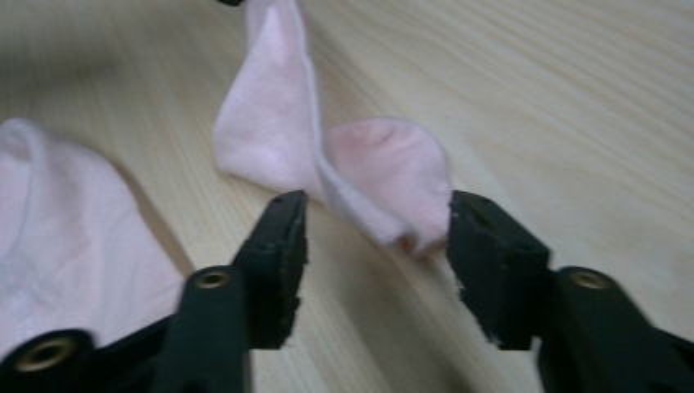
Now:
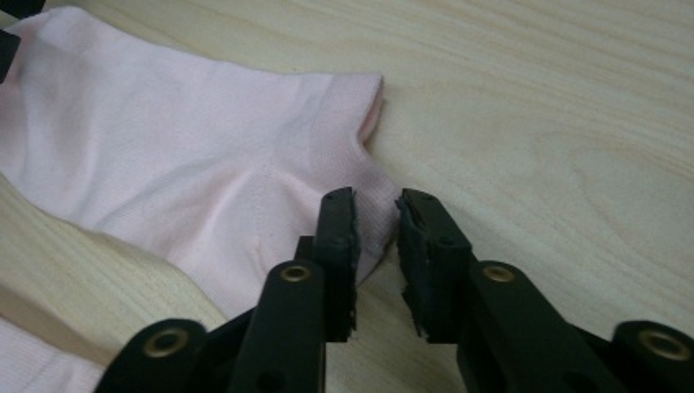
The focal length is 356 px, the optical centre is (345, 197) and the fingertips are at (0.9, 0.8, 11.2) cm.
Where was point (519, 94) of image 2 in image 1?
[675, 207]
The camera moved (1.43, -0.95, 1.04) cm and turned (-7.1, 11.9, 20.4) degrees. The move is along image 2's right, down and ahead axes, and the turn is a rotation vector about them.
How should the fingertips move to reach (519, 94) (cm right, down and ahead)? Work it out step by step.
In image 1: (675, 207)
Lens distortion: small
Without the rotation = (675, 207) rotated by (7.1, -11.9, -20.4) degrees = (543, 76)
Shift in x = 543 - 519 = 24 px
Pixels from centre = 543 - 345 = 198 px
Depth = (focal length * move right - pixels from centre * move ahead) / shift = (356 * 1.43 - 198 * 1.04) / 24 = (509.08 - 205.92) / 24 = 303.16 / 24 = 12.6 cm
Right of the camera = (x - centre x) * depth / focal length = (519 - 345) * 12.6 / 356 = 6.2 cm
Down from the camera = (y - centre y) * depth / focal length = (94 - 197) * 12.6 / 356 = -3.6 cm
Offset = (right, down, depth) - fingertips = (6.2, -3.6, 12.6) - (0.9, 0.8, 11.2) = (5.3, -4.4, 1.4) cm
Between the fingers? no
